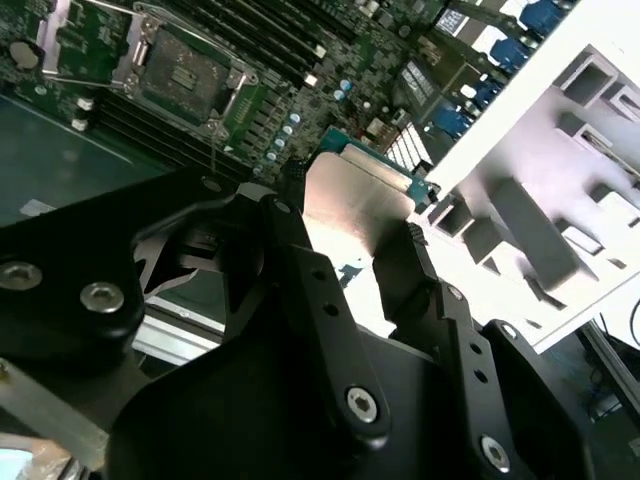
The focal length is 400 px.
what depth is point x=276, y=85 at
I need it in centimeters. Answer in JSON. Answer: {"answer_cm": 32.2}
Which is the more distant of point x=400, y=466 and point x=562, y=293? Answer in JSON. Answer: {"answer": "point x=562, y=293"}
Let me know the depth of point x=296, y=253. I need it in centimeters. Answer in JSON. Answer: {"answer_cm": 9.0}
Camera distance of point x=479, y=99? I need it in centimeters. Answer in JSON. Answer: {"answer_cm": 21.3}
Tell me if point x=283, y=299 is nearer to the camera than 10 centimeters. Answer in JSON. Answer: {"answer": true}
